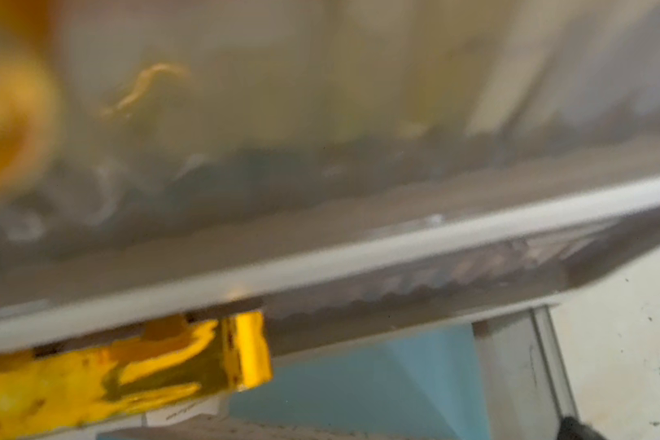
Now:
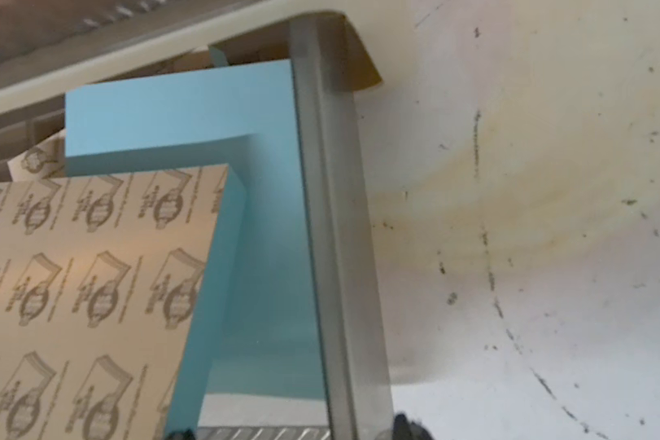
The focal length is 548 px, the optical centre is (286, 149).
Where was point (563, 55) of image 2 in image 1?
[589, 303]
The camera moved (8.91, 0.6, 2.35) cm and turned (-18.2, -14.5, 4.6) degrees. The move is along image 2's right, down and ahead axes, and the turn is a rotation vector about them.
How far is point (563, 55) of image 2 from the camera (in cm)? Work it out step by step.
Same point in image 1: (589, 303)
Lens distortion: small, but non-square pixels can throw off triangulation
Depth by eye ≈ 15.6 cm
